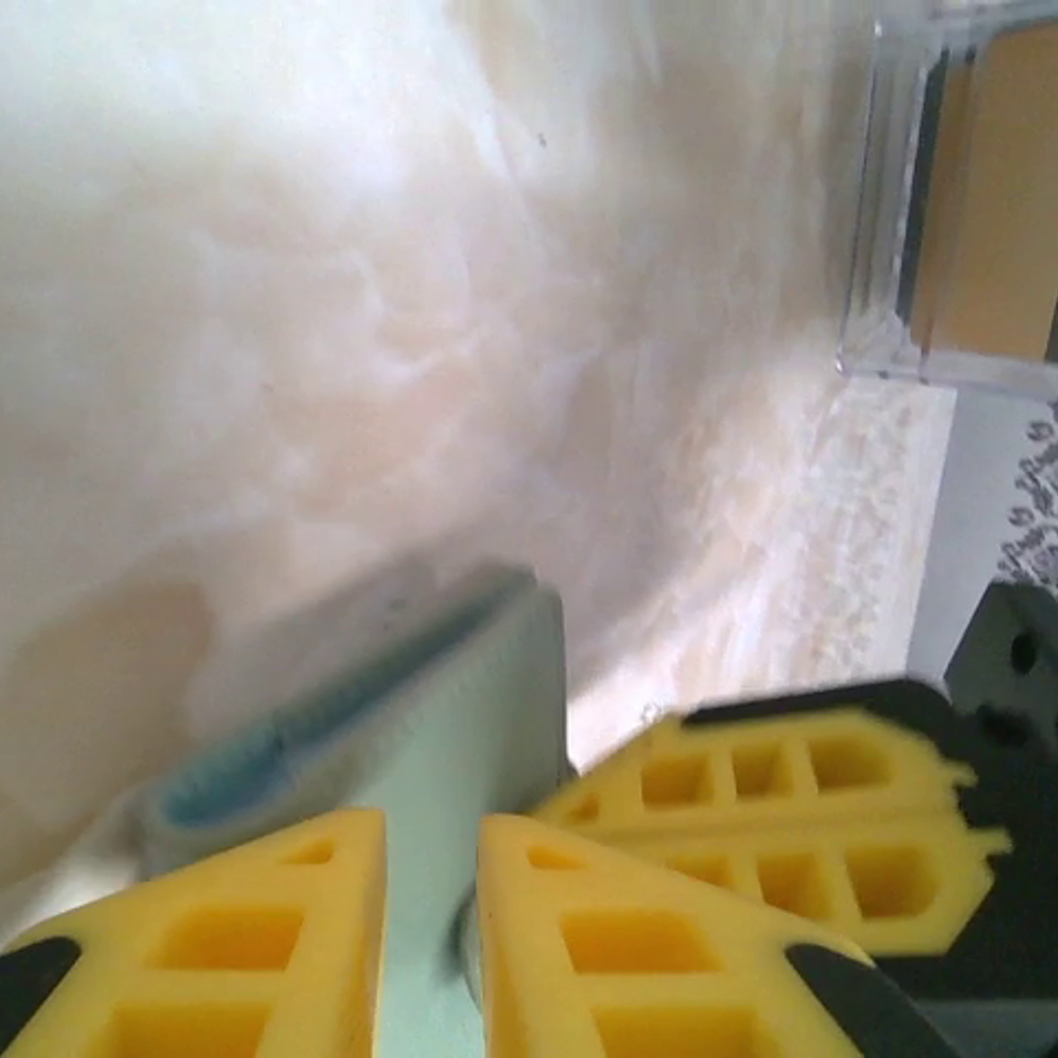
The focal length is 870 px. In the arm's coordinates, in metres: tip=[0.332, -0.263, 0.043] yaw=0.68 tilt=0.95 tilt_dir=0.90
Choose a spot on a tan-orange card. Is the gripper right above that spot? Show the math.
Tan-orange card: pixel (1026, 199)
Spot straight below the gripper: (291, 787)
Error right in the picture ≈ 0.249 m
Error up in the picture ≈ 0.087 m
Picture right, in the arm's axes = (cos(yaw), sin(yaw)) = (cos(0.68), sin(0.68)) = (0.778, 0.629)
Picture up, in the arm's axes = (-sin(yaw), cos(yaw)) = (-0.629, 0.778)
Move = error right × picture right + error up × picture up = 0.249 × (0.778, 0.629) + 0.087 × (-0.629, 0.778) = (0.139, 0.224) m
New position = tip + move = (0.332, -0.263) + (0.139, 0.224) = (0.471, -0.039) m
Length of the move = √(0.139² + 0.224²) = 0.264 m
Lined up (within 0.02 m)? 0.264 ≥ 0.02, so no
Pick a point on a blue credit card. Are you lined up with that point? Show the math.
Blue credit card: pixel (232, 772)
Spot straight below the gripper: (291, 787)
Error right in the picture ≈ -0.005 m
Error up in the picture ≈ 0.003 m
Picture right, in the arm's axes = (cos(yaw), sin(yaw)) = (cos(0.68), sin(0.68)) = (0.778, 0.629)
Picture up, in the arm's axes = (-sin(yaw), cos(yaw)) = (-0.629, 0.778)
Move = error right × picture right + error up × picture up = -0.005 × (0.778, 0.629) + 0.003 × (-0.629, 0.778) = (-0.006, -0.001) m
New position = tip + move = (0.332, -0.263) + (-0.006, -0.001) = (0.326, -0.264) m
Length of the move = √((-0.006)² + (-0.001)²) = 0.006 m
Lined up (within 0.02 m)? 0.006 < 0.02, so yes
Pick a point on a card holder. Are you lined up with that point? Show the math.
Card holder: pixel (474, 706)
Spot straight below the gripper: (291, 787)
Error right in the picture ≈ 0.026 m
Error up in the picture ≈ 0.003 m
Picture right, in the arm's axes = (cos(yaw), sin(yaw)) = (cos(0.68), sin(0.68)) = (0.778, 0.629)
Picture up, in the arm's axes = (-sin(yaw), cos(yaw)) = (-0.629, 0.778)
Move = error right × picture right + error up × picture up = 0.026 × (0.778, 0.629) + 0.003 × (-0.629, 0.778) = (0.018, 0.019) m
New position = tip + move = (0.332, -0.263) + (0.018, 0.019) = (0.350, -0.244) m
Length of the move = √(0.018² + 0.019²) = 0.026 m
Lined up (within 0.02 m)? 0.026 ≥ 0.02, so no
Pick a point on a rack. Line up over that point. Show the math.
Rack: pixel (893, 221)
Spot straight below the gripper: (291, 787)
Error right in the picture ≈ 0.276 m
Error up in the picture ≈ 0.084 m
Picture right, in the arm's axes = (cos(yaw), sin(yaw)) = (cos(0.68), sin(0.68)) = (0.778, 0.629)
Picture up, in the arm's axes = (-sin(yaw), cos(yaw)) = (-0.629, 0.778)
Move = error right × picture right + error up × picture up = 0.276 × (0.778, 0.629) + 0.084 × (-0.629, 0.778) = (0.162, 0.239) m
New position = tip + move = (0.332, -0.263) + (0.162, 0.239) = (0.494, -0.024) m
Length of the move = √(0.162² + 0.239²) = 0.289 m
Lined up before moving (within 0.02 m)? 0.289 ≥ 0.02, so no
